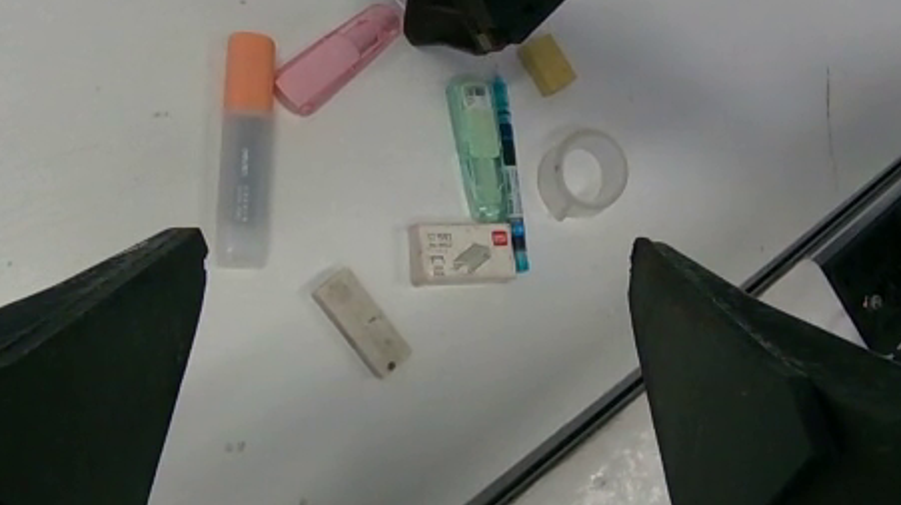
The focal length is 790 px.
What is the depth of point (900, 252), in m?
0.539
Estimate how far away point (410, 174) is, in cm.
42.2
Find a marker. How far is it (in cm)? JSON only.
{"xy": [498, 82], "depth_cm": 45.8}
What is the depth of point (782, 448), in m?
0.082
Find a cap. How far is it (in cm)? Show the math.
Position in the image: (250, 52)
Endpoints: (247, 111), (253, 31)
Size in the image = sqrt((253 - 247)^2 + (111 - 31)^2) = 80 px
True size: about 4.2 cm
Distance from the camera = focal length * true size / size in the image = 790 * 4.2 / 80 = 41.5 cm
